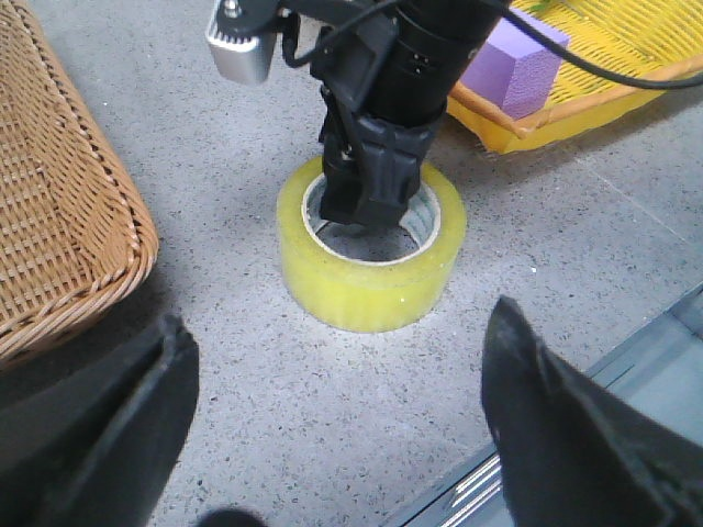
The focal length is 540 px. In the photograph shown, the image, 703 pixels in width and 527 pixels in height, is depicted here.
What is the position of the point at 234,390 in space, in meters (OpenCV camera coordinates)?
(-0.064, 0.082, 0.292)

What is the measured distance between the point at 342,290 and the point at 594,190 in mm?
225

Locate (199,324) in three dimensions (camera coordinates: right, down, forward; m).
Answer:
(-0.090, 0.050, 0.317)

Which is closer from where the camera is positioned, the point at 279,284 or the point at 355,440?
the point at 355,440

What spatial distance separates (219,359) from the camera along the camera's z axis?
0.30m

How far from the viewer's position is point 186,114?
1.453ft

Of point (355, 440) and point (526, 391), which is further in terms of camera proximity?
point (355, 440)

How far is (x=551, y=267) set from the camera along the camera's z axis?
353mm

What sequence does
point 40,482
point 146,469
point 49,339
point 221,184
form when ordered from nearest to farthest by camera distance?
point 40,482
point 146,469
point 49,339
point 221,184

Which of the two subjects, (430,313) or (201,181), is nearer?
(430,313)

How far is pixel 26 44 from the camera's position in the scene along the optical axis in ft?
1.24

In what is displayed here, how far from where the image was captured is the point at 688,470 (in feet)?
0.21

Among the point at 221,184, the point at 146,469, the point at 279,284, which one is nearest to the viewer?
the point at 146,469

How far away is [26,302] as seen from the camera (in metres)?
0.31

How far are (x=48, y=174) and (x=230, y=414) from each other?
209 mm

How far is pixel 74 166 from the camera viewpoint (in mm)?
327

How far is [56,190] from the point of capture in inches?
13.90

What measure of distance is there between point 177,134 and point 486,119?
0.24 meters

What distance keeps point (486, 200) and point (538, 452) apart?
0.32m

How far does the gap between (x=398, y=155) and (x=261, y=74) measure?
2.90 inches

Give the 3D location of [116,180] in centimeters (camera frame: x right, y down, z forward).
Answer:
(-12.9, -3.2, 29.6)

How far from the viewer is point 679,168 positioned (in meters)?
0.42

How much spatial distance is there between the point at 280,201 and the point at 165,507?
0.17 metres
